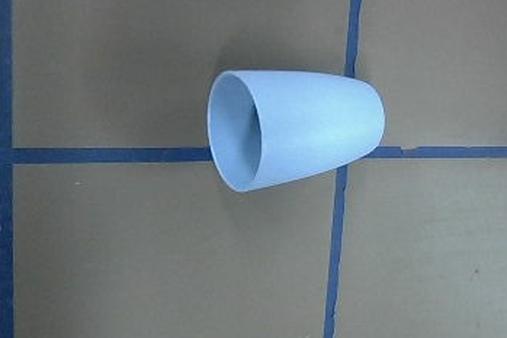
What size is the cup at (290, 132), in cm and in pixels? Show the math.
Actual size ≈ 12.0 cm
Edges: (208, 132), (382, 132)
Apparent size = 382 - 208 = 174 px
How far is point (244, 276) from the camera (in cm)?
51.0
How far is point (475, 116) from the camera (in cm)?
58.1
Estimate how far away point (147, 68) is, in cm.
44.5
